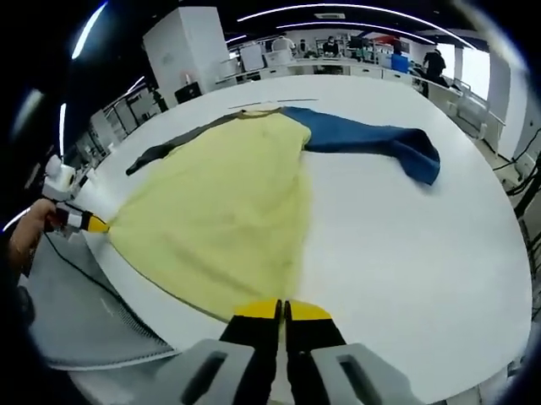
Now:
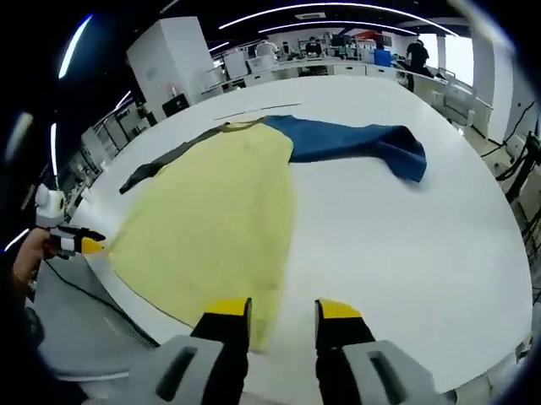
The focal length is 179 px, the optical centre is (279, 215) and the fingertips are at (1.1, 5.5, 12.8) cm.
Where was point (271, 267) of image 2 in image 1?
[284, 255]
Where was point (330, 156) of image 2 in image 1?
[344, 150]
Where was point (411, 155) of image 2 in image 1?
[425, 158]
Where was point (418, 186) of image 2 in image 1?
[430, 189]
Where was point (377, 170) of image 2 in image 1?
[391, 169]
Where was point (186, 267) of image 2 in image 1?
[191, 248]
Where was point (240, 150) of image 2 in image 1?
[257, 137]
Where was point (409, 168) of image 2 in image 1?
[422, 171]
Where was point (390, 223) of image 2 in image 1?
[403, 223]
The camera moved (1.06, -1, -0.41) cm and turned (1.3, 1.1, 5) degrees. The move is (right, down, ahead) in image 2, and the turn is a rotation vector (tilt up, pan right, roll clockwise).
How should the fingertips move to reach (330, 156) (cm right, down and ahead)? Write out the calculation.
In image 1: (344, 150)
Lens distortion: small
With the camera's turn undone = (344, 150) rotated by (-1.3, -1.1, -5) degrees = (334, 150)
Parallax in y = 150 - 156 = -6 px, too small to triangulate
Depth ≈ 24.6 cm
Right of the camera ≈ 7.5 cm
Down from the camera ≈ -8.8 cm
Offset = (right, down, depth) - fingertips = (7.5, -8.8, 24.6) - (1.1, 5.5, 12.8) = (6.4, -14.3, 11.8) cm
Between the fingers? no
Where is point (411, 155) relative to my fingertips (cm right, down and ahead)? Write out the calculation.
In image 1: (425, 158)
Lens distortion: too large to triangulate
Depth ≈ 18.6 cm
Right of the camera ≈ 18.1 cm
Down from the camera ≈ -8.3 cm
Offset = (right, down, depth) - fingertips = (18.1, -8.3, 18.6) - (1.1, 5.5, 12.8) = (17.0, -13.8, 5.8) cm
Between the fingers? no
